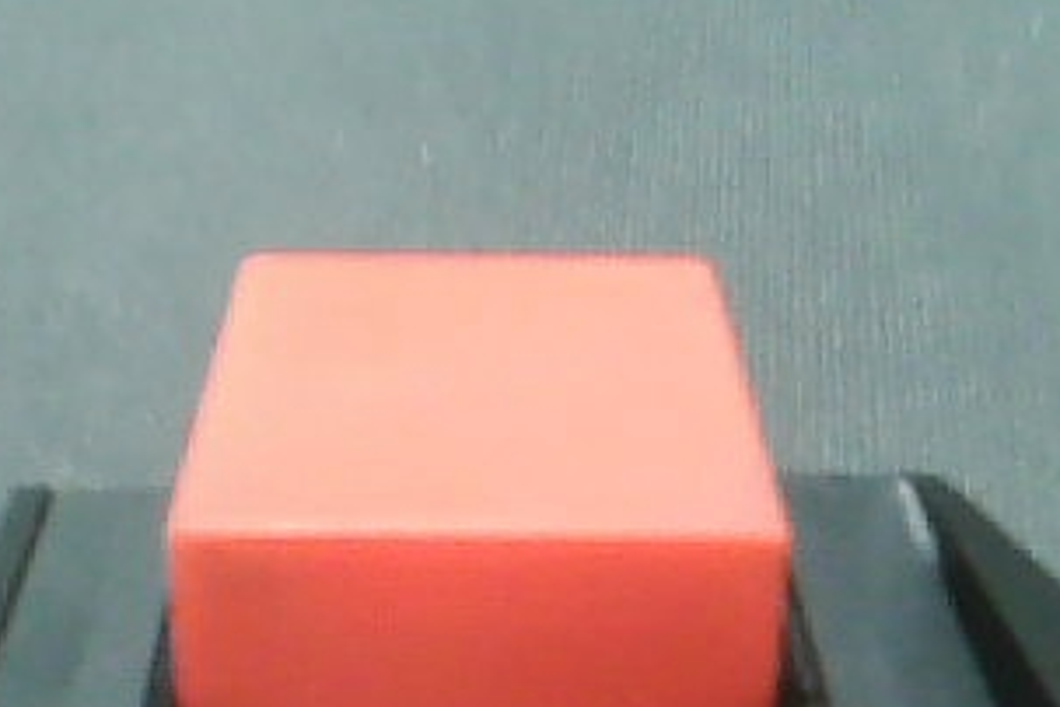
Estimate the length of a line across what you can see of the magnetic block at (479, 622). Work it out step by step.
Actual size ≈ 3.3 cm
Edge pixels: (172, 619), (780, 625)
Apparent size = √((780 − 172)² + (625 − 619)²) = 608 px
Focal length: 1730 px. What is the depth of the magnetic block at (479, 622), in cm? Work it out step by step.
Depth = focal length × actual size ÷ apparent size = 1730 × 3.3 ÷ 608 = 9.4 cm
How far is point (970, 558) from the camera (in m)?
0.104
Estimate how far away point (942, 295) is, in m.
0.331
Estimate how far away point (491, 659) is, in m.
0.095
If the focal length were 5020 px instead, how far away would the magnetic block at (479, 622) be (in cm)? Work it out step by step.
Depth = focal length × actual size ÷ apparent size = 5020 × 3.3 ÷ 608 = 27.2 cm
